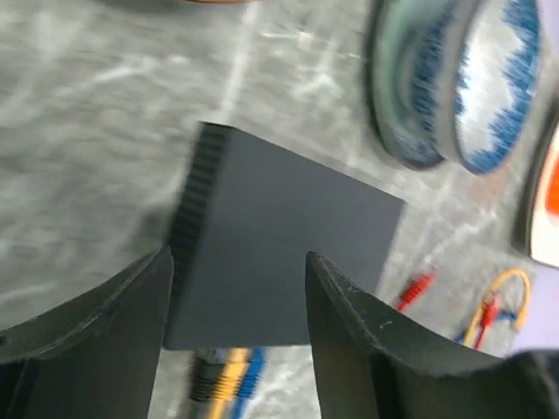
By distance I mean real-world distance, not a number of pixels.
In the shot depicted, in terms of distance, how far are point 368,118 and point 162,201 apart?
0.508 ft

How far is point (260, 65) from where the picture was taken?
0.23 meters

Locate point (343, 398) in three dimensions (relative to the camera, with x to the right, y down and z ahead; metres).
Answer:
(0.012, 0.036, 0.090)

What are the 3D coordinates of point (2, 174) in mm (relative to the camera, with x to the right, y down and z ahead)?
(-96, -12, 155)

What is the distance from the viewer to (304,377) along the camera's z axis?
31.8 cm

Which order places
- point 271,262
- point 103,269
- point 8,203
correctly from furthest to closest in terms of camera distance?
point 271,262, point 103,269, point 8,203

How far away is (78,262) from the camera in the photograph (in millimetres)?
183

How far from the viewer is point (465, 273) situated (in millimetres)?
484

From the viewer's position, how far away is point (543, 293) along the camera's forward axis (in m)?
0.71

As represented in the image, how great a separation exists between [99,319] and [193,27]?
147 millimetres

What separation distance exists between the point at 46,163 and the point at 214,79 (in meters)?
0.08

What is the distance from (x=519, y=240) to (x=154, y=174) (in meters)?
0.53

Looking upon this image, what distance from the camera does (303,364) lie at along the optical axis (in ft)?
1.03

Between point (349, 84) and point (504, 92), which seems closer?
point (349, 84)

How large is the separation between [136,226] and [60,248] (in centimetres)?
3.3

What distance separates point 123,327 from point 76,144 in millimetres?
100

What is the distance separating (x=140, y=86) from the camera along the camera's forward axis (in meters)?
0.18

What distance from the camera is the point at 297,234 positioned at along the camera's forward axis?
237mm

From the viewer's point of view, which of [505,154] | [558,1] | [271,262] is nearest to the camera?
[271,262]

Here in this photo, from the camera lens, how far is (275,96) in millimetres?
238

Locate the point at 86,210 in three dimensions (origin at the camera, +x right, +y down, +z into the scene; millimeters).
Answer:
(-77, 0, 180)

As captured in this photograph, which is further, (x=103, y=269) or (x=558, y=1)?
(x=558, y=1)
